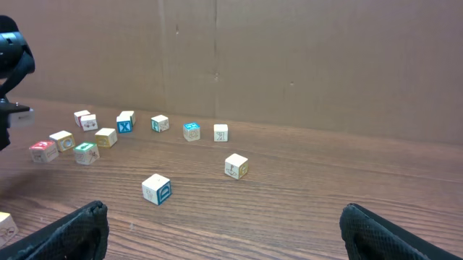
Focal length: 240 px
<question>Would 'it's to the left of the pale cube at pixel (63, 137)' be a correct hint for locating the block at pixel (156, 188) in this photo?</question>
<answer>no</answer>
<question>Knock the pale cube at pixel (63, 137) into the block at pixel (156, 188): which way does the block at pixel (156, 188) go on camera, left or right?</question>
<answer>right</answer>
